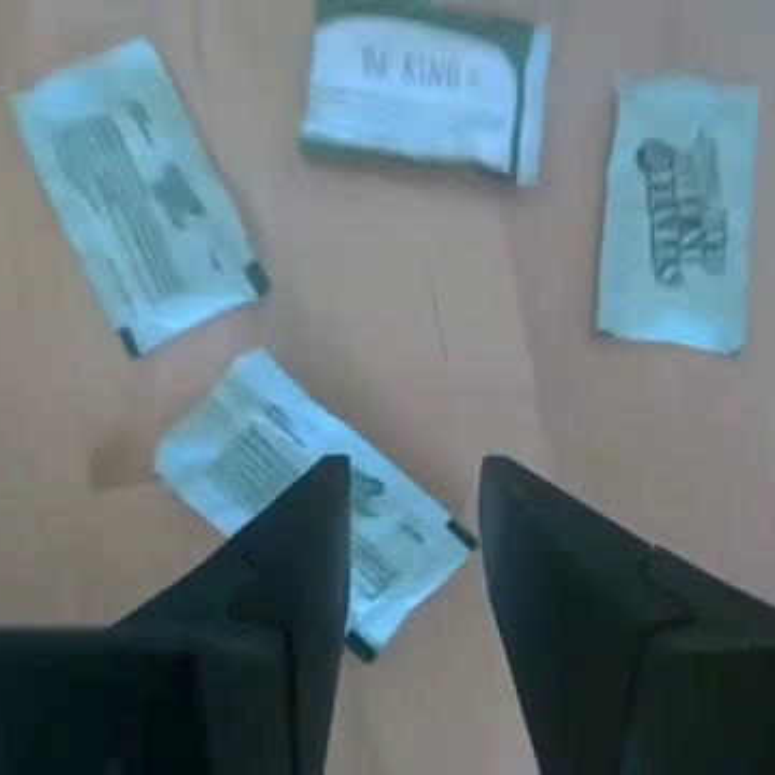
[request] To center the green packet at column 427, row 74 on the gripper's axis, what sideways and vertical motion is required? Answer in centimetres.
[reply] 0.8 centimetres to the right / 6.5 centimetres up.
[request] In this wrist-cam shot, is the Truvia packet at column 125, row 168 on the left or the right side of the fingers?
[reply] Left.
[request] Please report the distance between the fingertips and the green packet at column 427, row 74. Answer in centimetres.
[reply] About 9.6 centimetres.
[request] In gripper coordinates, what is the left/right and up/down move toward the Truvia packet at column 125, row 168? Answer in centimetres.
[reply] 5.6 centimetres to the left / 4.6 centimetres up.
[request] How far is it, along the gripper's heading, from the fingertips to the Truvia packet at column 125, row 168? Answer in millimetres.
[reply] About 57 millimetres.
